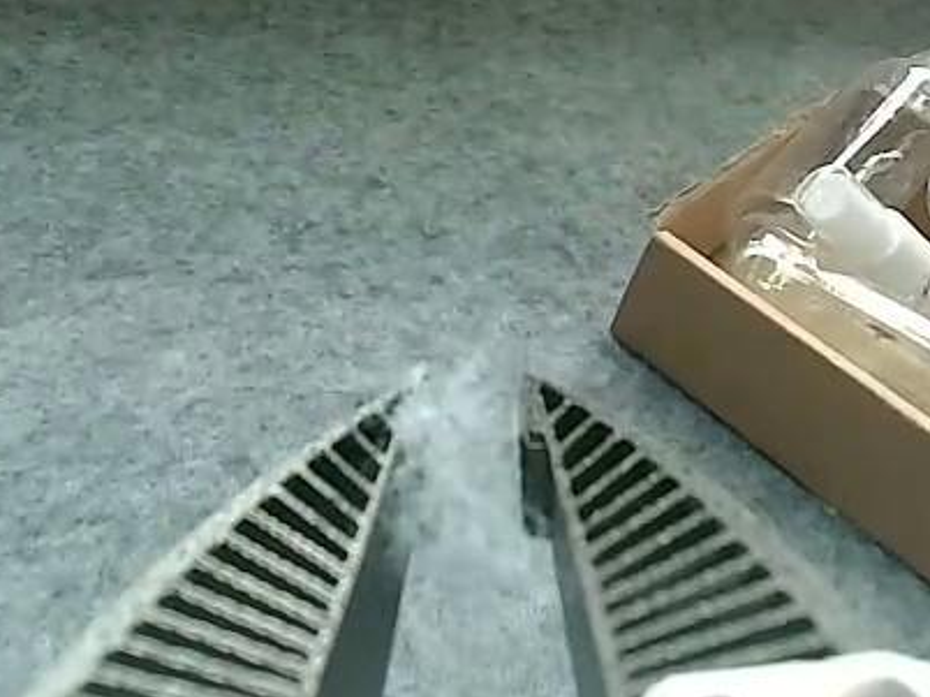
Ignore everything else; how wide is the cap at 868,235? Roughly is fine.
2 cm

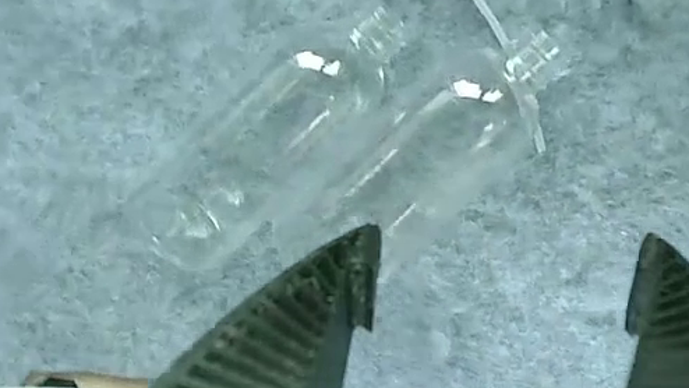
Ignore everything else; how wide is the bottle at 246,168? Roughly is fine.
4 cm

